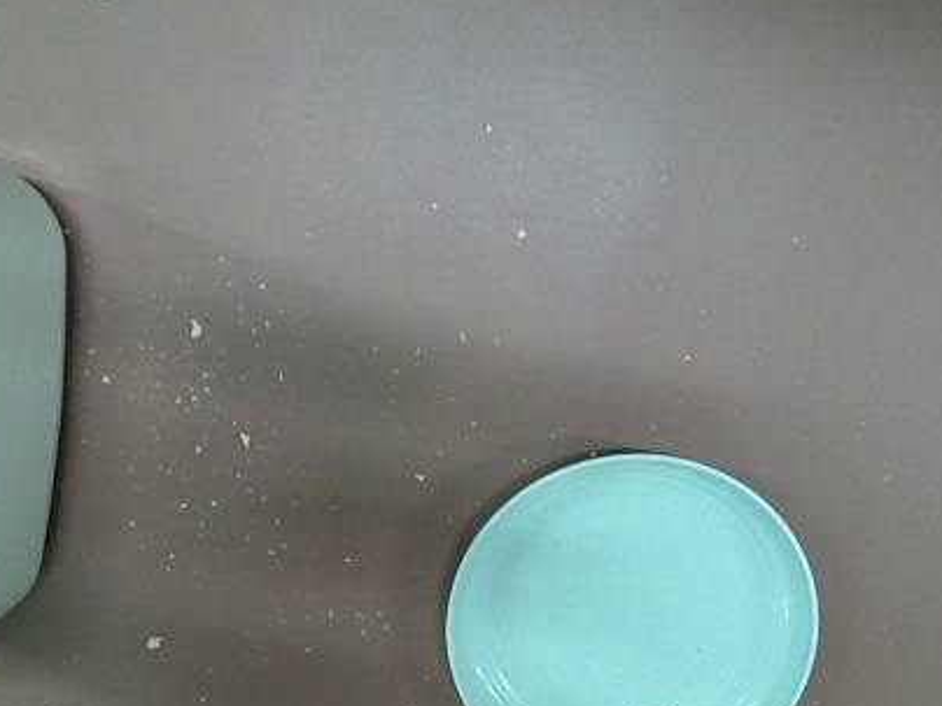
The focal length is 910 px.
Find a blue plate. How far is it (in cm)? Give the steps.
Location: (637, 583)
Edge pixels: (450, 663), (811, 582)
Apparent span = sqrt((811 - 450)**2 + (663 - 582)**2) = 370 px
Real span ~ 20.0 cm
Distance from the camera = focal length * real span / apparent span = 910 * 20.0 / 370 = 49.2 cm
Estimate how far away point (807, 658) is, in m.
0.486
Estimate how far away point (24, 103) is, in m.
0.471
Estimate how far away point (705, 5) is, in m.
0.450
